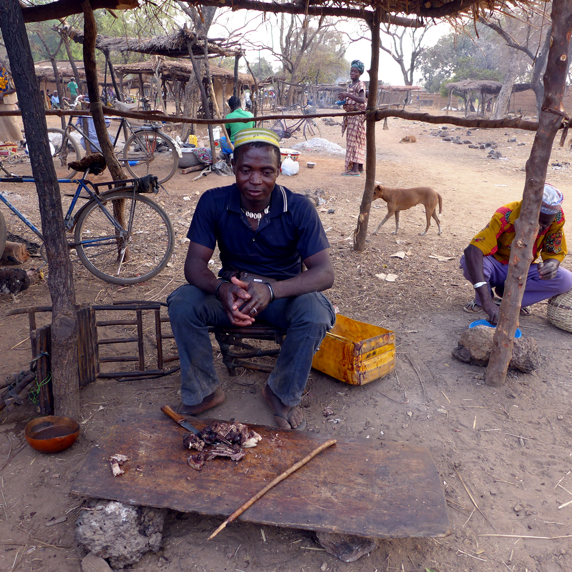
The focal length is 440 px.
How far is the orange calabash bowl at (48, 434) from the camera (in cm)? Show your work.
Edge pixels: (24, 434), (78, 434)
Actual size across the line of sight: about 28.6 cm
Size in the image = 78 - 24 = 54 px
Depth = focal length * actual size / size in the image = 440 * 28.6 / 54 = 233.0 cm
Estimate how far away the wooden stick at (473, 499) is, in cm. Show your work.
Edge pixels: (453, 467), (494, 530)
Actual size across the line of sight: about 36.5 cm
Size in the image = sqrt((494 - 453)^2 + (530 - 467)^2) = 75 px
Depth = focal length * actual size / size in the image = 440 * 36.5 / 75 = 214.1 cm
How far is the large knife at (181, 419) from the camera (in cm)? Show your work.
Edge pixels: (161, 406), (201, 434)
Actual size across the line of sight: about 25.8 cm
Size in the image = sqrt((201 - 161)^2 + (434 - 406)^2) = 49 px
Depth = focal length * actual size / size in the image = 440 * 25.8 / 49 = 231.7 cm
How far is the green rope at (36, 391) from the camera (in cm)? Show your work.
Edge pixels: (49, 372), (33, 404)
Actual size across the line of sight: about 21.1 cm
Size in the image = sqrt((49 - 33)^2 + (404 - 372)^2) = 36 px
Depth = focal length * actual size / size in the image = 440 * 21.1 / 36 = 257.9 cm
